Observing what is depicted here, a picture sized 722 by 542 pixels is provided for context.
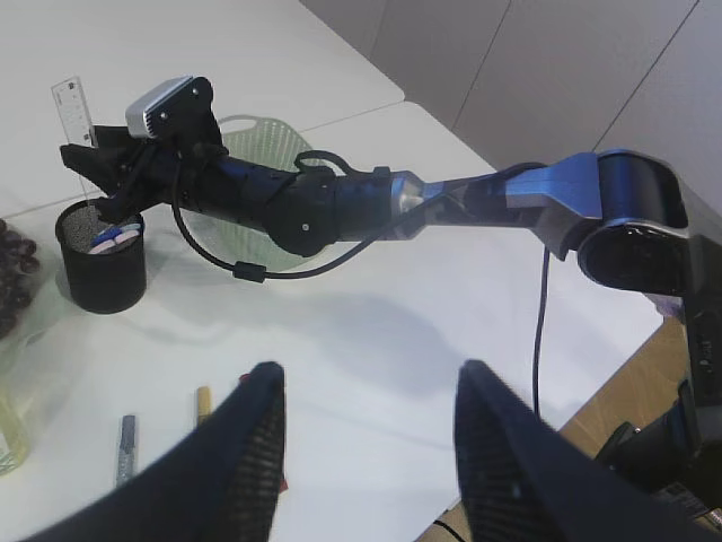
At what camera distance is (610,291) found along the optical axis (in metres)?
0.86

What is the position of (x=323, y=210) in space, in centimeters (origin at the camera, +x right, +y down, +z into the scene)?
(-3.2, -3.5, 45.6)

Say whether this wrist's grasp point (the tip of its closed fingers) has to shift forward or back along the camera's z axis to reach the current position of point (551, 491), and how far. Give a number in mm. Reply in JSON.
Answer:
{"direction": "back", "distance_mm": 49}

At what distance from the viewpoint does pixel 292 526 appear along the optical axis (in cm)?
53.2

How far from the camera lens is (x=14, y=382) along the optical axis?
0.55m

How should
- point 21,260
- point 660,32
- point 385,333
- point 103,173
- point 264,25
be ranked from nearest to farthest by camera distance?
point 103,173 → point 21,260 → point 385,333 → point 264,25 → point 660,32

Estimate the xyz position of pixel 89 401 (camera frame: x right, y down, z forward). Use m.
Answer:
(-0.272, 0.149, 0.560)

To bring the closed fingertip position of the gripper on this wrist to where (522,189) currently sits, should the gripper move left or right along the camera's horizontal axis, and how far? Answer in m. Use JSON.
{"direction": "right", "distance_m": 0.117}

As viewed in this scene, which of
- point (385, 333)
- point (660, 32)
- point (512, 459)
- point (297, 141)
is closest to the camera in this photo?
point (512, 459)

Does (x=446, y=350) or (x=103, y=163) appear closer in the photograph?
(x=103, y=163)

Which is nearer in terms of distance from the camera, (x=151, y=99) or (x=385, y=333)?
(x=151, y=99)

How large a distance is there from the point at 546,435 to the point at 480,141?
174.5 centimetres

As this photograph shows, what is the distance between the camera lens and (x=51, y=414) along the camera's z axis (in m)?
0.54

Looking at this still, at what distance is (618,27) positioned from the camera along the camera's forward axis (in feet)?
4.39

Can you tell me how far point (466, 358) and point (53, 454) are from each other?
18.25 inches

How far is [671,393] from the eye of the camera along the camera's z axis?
6.080 feet

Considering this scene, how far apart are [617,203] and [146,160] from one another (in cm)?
38.2

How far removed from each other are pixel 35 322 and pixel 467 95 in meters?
1.42

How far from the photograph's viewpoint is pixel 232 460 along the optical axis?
8.0cm

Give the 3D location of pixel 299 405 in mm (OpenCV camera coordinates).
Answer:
(-68, 168, 611)

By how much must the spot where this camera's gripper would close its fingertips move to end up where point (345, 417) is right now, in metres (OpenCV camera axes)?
(-0.020, 0.150, 0.496)

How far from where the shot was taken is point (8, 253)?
0.57 metres

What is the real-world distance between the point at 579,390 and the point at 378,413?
0.912 ft

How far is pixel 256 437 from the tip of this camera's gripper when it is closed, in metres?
0.03

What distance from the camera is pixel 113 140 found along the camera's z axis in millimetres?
490

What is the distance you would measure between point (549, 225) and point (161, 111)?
0.32 metres

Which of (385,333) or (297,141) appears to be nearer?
(385,333)
